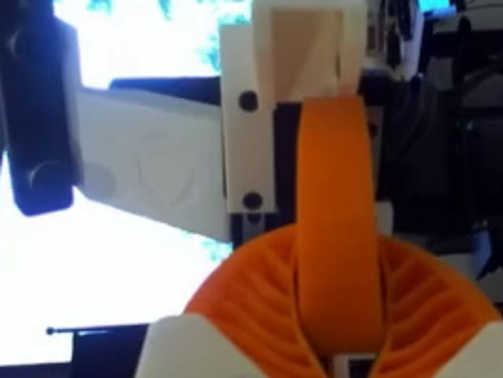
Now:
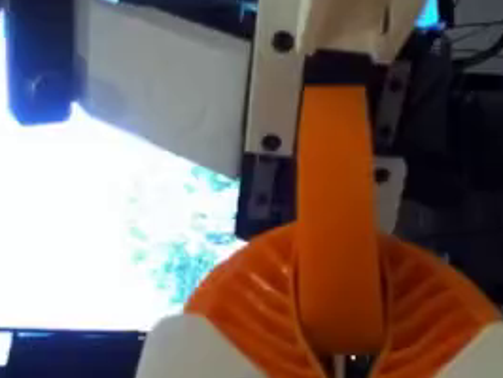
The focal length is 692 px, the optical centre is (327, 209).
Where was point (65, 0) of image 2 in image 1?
[55, 95]
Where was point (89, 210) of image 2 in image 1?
hidden
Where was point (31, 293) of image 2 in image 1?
[87, 291]
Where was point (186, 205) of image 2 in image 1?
hidden
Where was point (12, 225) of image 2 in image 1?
[62, 227]
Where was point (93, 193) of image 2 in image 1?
hidden
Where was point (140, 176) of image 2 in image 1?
hidden
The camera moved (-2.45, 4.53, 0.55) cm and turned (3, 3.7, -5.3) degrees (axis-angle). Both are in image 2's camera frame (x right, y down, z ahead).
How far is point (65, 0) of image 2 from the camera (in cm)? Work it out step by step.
Match in image 1: (55, 95)
Lens distortion: small
With the camera's turn undone = (55, 95) rotated by (-3, -3.7, 5.3) degrees = (15, 102)
Disparity in y = 102 − 0 = 102 px
Pixels from centre = 102 − 209 = -107 px
Depth = (focal length × move down − pixels from centre × move ahead) / disparity = (692 × 4.53 − (-107) × 0.55) / 102 = (3134.76 − (-58.85)) / 102 = 3193.61 / 102 = 31.3 cm
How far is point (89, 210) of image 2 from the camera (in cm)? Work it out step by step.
Match in image 1: hidden, so can't triangulate
Depth ≈ 284.8 cm
